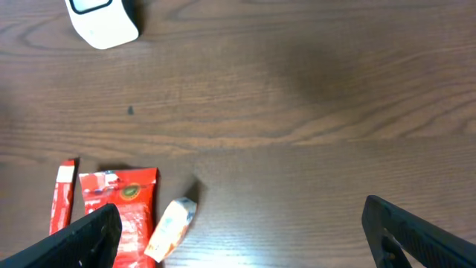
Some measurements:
Prompt: Suppose the red packet at pixel x=62, y=205 gets bumped leftward in the photo. Does that move it toward the centre? Answer in JSON.
Response: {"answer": "no"}

Prompt: Which would be the incorrect pick if the instruction was 'take the one on the left in this view', the small orange-and-white packet at pixel x=172, y=226 or the red packet at pixel x=62, y=205? Answer in JSON.
Response: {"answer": "the small orange-and-white packet"}

